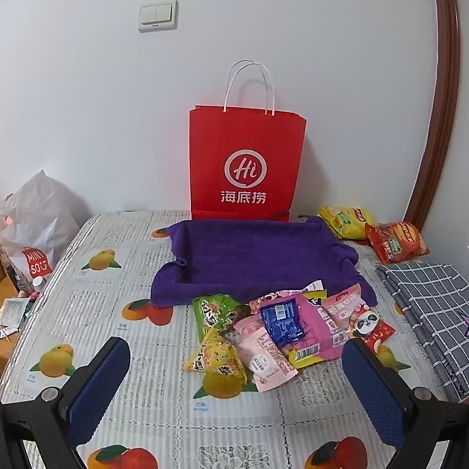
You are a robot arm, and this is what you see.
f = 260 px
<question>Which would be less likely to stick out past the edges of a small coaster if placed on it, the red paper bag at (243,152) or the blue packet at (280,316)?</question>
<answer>The blue packet</answer>
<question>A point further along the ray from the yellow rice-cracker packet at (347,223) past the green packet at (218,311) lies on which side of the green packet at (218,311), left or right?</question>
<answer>Left</answer>
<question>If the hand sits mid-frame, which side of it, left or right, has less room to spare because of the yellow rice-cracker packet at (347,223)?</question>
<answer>Right</answer>
